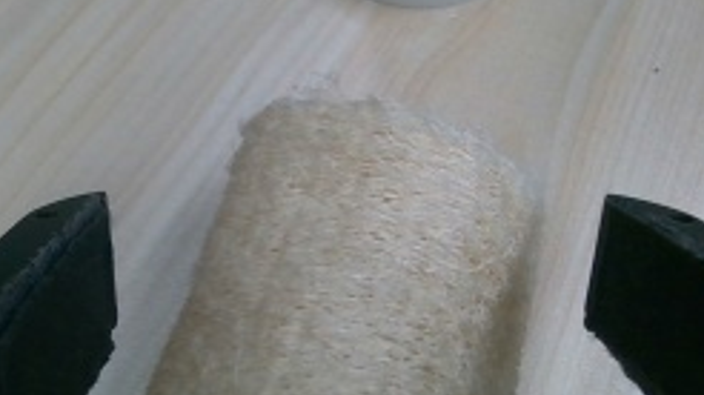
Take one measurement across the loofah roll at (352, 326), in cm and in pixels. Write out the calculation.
Actual span: about 5.6 cm
Opposite edges: (188, 309), (518, 344)
Apparent span = sqrt((518 - 188)^2 + (344 - 309)^2) = 332 px
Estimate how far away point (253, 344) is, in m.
0.093
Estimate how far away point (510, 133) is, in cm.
17.2
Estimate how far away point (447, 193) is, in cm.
10.2
